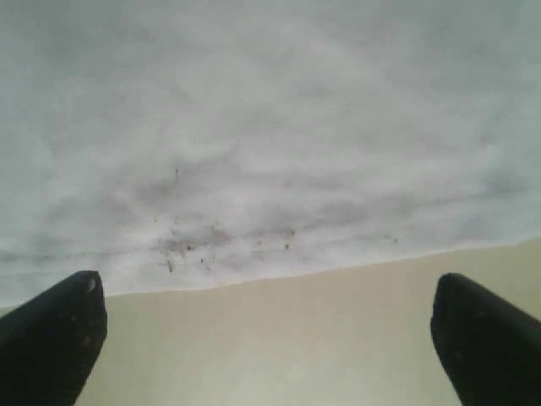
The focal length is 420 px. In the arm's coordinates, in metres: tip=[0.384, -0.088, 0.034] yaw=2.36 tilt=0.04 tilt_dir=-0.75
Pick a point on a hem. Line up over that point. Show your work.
Hem: pixel (279, 275)
Where the gripper would land: (271, 225)
Gap right in the picture ≈ 0.003 m
Gap up in the picture ≈ -0.022 m
Picture right, in the arm's axes = (cos(yaw), sin(yaw)) = (cos(2.36), sin(2.36)) = (-0.710, 0.704)
Picture up, in the arm's axes = (-sin(yaw), cos(yaw)) = (-0.704, -0.710)
Move = gap right * picture right + gap up * picture up = 0.003 * (-0.710, 0.704) + (-0.022) * (-0.704, -0.710) = (0.013, 0.018) m
Goal = tip + move = (0.384, -0.088) + (0.013, 0.018) = (0.397, -0.070) m
Distance to move = sqrt(0.013^2 + 0.018^2) = 0.022 m
Lined up before moving (within 0.02 m)? 0.022 >= 0.02, so no
